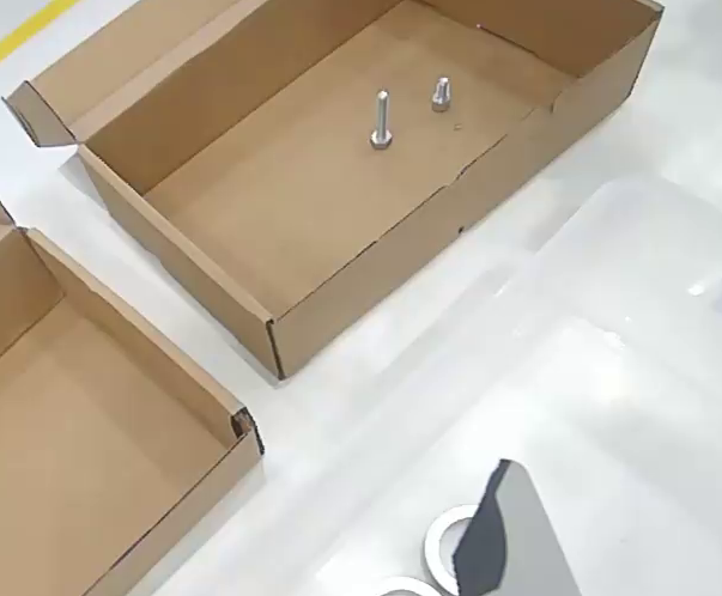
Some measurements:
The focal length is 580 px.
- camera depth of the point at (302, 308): 13 in
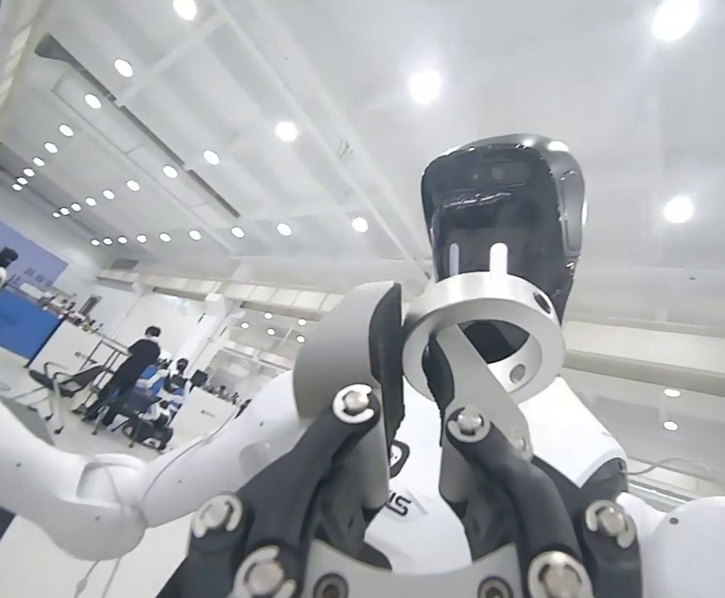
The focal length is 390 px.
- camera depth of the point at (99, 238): 354 in
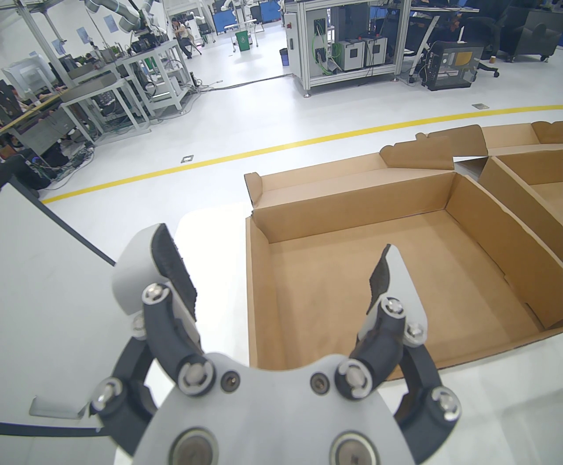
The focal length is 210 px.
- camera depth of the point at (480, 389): 7 in
